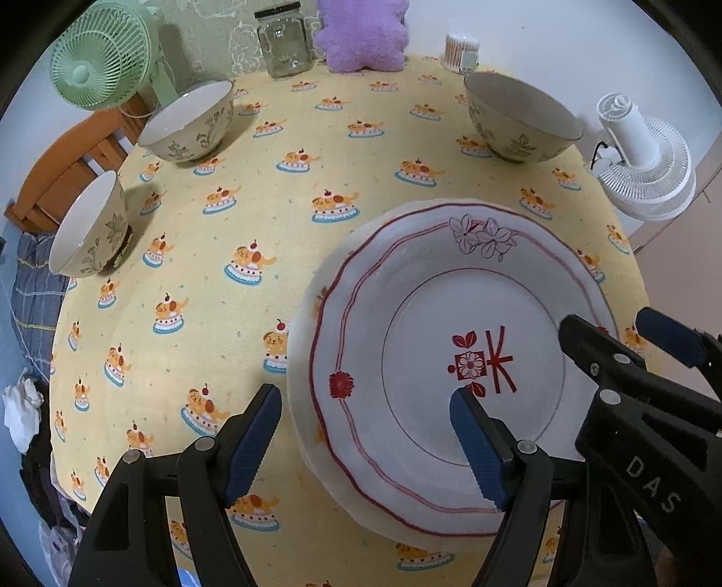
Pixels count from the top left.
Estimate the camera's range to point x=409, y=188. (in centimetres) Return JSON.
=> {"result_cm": 21.5}
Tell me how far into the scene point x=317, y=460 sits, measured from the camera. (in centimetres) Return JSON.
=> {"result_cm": 11.5}
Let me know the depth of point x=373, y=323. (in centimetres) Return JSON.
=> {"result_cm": 14.0}
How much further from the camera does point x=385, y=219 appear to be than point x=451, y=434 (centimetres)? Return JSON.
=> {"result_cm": 2.6}
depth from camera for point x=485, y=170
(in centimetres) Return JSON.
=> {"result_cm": 22.1}
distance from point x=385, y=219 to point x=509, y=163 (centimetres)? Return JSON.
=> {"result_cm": 18.3}
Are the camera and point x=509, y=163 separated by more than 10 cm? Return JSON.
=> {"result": true}
